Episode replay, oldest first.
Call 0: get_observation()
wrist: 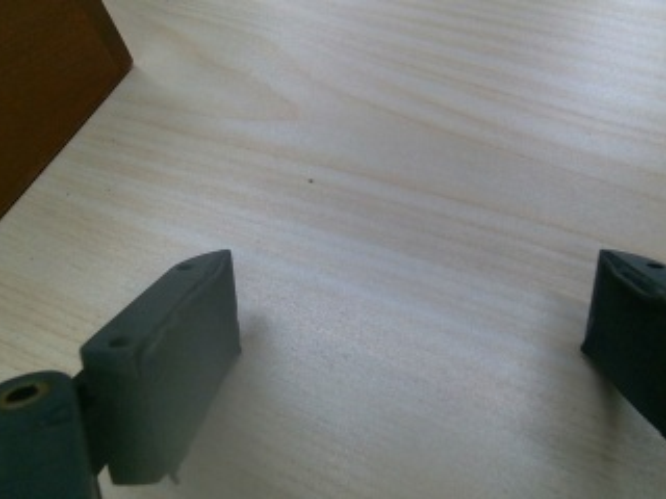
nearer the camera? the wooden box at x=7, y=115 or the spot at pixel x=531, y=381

the spot at pixel x=531, y=381

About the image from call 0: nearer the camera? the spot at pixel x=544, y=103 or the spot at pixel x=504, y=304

the spot at pixel x=504, y=304

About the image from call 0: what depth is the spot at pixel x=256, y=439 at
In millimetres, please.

approximately 96 millimeters

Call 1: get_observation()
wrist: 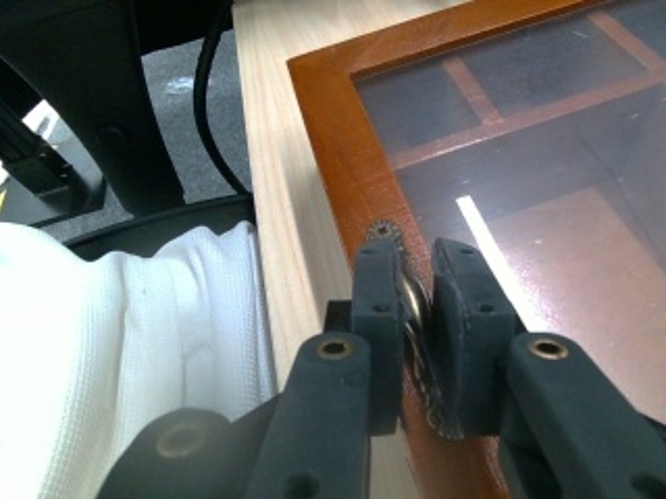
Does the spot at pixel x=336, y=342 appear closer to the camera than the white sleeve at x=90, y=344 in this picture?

yes

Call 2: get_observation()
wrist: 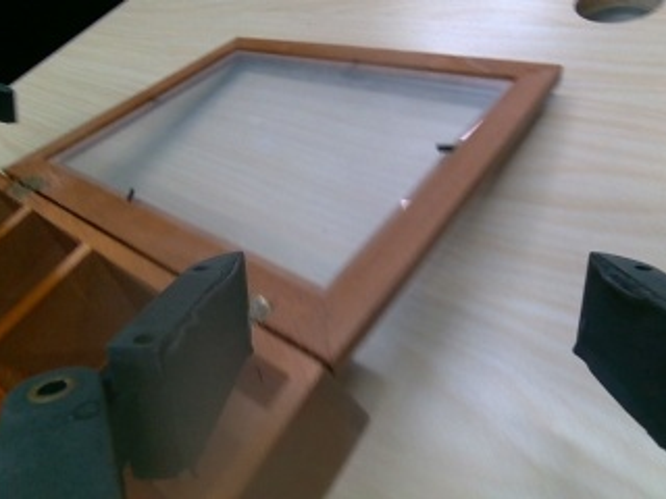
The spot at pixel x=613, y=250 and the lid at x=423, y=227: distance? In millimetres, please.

approximately 77 millimeters

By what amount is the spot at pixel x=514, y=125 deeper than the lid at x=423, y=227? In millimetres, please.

approximately 35 millimeters

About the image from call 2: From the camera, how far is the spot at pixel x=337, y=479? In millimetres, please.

approximately 159 millimeters

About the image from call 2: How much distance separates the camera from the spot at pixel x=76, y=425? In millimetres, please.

approximately 56 millimeters

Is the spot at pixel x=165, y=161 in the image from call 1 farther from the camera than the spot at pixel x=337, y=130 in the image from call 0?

yes

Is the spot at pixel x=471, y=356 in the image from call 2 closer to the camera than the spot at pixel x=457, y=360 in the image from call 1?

no

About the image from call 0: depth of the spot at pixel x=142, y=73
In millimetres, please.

approximately 153 millimeters

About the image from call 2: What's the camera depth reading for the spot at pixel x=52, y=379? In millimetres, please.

approximately 65 millimeters

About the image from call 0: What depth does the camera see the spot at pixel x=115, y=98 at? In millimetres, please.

approximately 148 millimeters

